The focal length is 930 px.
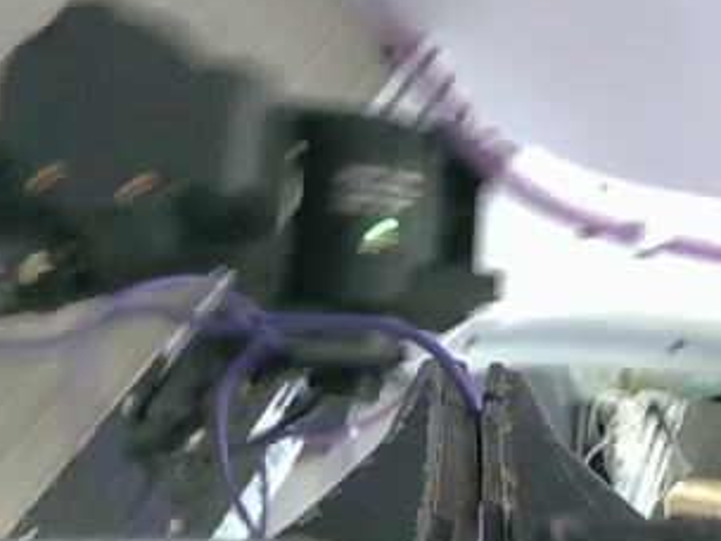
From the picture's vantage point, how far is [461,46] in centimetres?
76.7

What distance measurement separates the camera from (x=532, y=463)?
94 mm

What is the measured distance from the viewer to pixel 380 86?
0.76m

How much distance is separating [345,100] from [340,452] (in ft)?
0.87

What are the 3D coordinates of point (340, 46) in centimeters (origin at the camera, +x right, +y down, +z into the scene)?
(-1.4, -17.4, 73.0)

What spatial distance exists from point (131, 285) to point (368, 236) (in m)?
0.08

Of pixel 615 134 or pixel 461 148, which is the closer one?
pixel 461 148

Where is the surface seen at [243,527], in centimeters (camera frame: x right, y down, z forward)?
(-7.4, 16.5, 61.6)

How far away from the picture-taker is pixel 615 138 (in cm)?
75.9

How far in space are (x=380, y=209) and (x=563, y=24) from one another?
0.45 meters

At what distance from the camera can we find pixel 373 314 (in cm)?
31.3

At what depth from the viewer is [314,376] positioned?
561mm

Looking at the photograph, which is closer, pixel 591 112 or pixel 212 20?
pixel 212 20

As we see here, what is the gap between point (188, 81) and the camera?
0.25 metres

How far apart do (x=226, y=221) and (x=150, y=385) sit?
0.33m

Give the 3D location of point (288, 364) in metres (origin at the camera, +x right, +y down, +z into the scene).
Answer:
(-0.046, 0.061, 0.625)

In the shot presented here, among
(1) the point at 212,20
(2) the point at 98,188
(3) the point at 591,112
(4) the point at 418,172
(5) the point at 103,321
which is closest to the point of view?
(2) the point at 98,188

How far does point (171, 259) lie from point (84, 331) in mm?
269

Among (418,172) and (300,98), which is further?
(300,98)

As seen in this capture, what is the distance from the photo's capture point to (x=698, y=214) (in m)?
0.34

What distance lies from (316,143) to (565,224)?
93 mm

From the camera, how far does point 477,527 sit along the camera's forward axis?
81 mm

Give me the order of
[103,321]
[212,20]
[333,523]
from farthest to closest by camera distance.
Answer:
[212,20] > [103,321] > [333,523]
